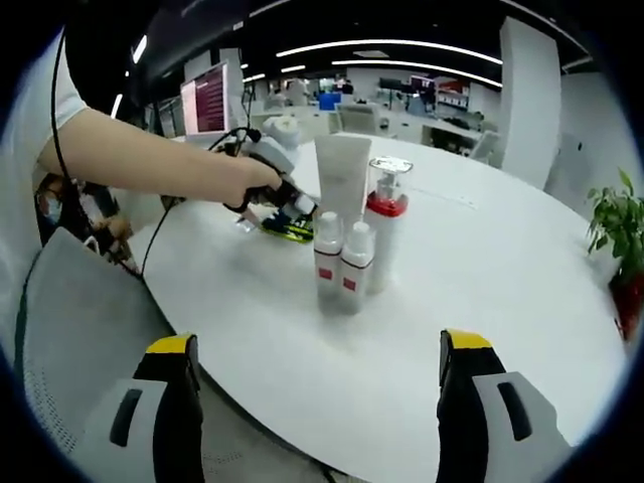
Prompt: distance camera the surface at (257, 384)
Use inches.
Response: Maybe 7.2 inches.

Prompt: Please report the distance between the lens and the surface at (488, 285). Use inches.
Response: Roughly 10.2 inches.

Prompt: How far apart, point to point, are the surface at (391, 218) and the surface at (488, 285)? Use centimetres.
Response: Approximately 23.0 centimetres.

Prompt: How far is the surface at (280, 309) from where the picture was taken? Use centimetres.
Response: Maybe 26.3 centimetres.

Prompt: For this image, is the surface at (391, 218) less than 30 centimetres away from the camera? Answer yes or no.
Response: yes

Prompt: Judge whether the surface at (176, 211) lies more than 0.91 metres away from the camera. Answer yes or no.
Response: no

